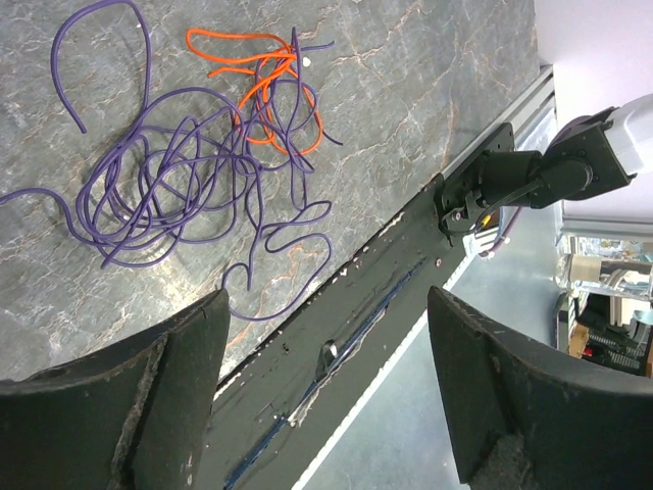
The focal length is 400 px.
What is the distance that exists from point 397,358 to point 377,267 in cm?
10.0

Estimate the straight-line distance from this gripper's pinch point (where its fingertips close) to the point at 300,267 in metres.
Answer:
0.146

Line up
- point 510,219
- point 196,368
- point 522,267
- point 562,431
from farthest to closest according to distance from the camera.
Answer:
point 522,267
point 510,219
point 196,368
point 562,431

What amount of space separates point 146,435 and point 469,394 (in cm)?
7.7

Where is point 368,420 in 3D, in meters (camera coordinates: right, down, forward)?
(0.033, 0.161, 0.370)

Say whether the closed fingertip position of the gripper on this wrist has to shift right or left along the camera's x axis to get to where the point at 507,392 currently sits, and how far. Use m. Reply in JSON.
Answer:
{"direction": "right", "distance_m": 0.038}

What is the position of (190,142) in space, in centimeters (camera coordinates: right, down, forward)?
(-8.0, -5.8, 22.3)

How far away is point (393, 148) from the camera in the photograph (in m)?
0.358

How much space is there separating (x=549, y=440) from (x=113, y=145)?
8.27 inches

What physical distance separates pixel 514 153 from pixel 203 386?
421 mm

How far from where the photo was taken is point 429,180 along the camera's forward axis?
1.335 ft

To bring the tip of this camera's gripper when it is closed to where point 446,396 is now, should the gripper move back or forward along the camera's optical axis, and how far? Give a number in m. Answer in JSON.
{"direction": "back", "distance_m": 0.027}

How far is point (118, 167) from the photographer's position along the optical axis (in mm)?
178

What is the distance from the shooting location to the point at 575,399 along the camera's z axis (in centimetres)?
5.8

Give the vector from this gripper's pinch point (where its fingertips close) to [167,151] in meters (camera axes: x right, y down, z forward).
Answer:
(-0.076, -0.065, 0.041)

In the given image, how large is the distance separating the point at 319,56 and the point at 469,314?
0.777ft

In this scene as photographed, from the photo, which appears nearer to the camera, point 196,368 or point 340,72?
point 196,368

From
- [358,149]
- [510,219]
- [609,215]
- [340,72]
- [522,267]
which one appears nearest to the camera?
[340,72]

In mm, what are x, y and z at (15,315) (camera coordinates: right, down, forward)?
(-140, 31, 174)

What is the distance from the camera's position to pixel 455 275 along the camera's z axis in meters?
0.462

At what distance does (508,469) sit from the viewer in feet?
0.265

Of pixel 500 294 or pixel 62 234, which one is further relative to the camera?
pixel 500 294

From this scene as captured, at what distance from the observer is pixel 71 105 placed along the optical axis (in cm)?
18.1

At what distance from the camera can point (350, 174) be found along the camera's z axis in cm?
32.1

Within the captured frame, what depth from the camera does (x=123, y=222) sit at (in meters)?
0.194

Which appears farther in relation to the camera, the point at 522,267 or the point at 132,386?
the point at 522,267

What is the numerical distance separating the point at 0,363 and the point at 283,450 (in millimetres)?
191
